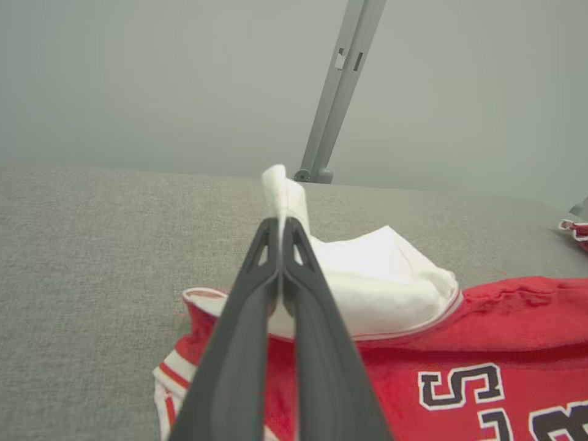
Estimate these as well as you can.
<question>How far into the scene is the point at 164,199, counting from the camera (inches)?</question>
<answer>10.5 inches</answer>
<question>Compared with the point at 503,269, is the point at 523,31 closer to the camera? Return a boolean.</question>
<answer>false</answer>
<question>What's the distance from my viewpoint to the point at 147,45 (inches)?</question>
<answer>16.5 inches</answer>
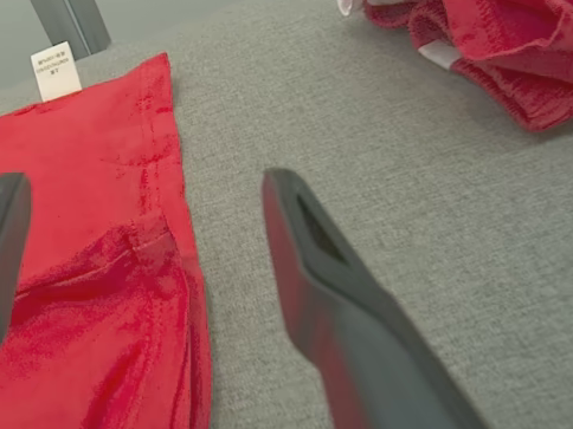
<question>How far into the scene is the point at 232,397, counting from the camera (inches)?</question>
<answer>7.5 inches</answer>
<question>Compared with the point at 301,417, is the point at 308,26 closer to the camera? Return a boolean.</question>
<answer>false</answer>
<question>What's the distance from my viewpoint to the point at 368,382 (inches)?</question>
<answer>3.0 inches</answer>
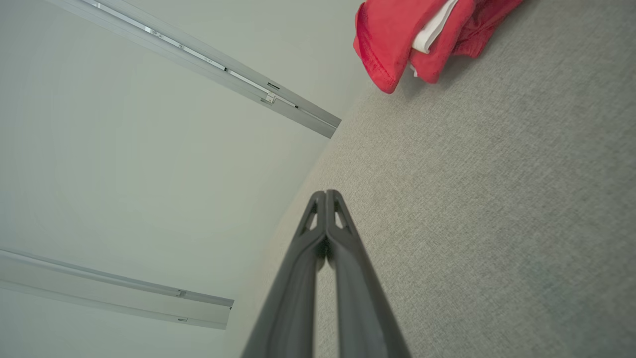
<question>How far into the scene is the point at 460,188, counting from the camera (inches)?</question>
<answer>7.1 inches</answer>
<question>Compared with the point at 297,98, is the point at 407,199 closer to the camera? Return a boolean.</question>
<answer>true</answer>
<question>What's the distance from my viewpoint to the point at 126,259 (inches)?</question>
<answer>35.1 inches</answer>
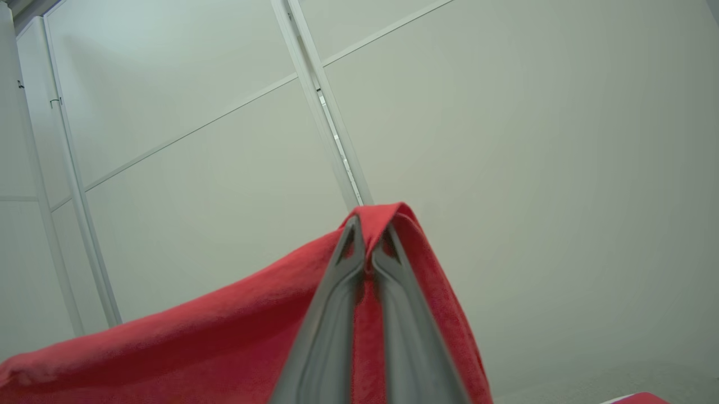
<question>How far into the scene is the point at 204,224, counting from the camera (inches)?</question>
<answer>31.6 inches</answer>
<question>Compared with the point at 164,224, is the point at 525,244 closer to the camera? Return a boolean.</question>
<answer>true</answer>
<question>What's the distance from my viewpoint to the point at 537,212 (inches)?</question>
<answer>24.2 inches</answer>
